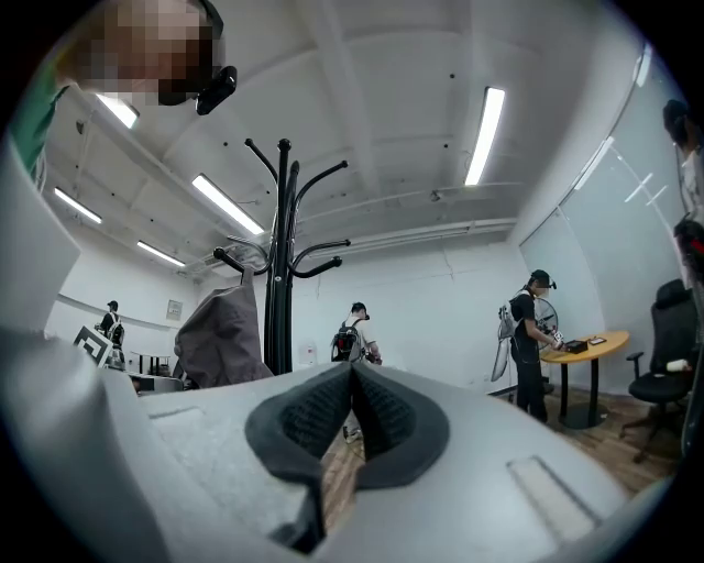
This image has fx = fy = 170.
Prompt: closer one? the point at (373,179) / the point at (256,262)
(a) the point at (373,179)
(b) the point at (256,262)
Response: a

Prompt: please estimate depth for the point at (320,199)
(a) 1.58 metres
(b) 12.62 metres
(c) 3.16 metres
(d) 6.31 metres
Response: c

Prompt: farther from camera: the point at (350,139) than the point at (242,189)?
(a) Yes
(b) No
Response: b

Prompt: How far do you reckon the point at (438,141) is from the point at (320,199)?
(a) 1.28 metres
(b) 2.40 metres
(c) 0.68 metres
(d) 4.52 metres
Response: b

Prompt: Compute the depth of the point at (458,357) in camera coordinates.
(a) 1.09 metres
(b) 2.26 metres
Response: b

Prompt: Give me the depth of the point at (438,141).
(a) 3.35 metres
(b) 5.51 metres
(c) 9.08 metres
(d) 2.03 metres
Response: d

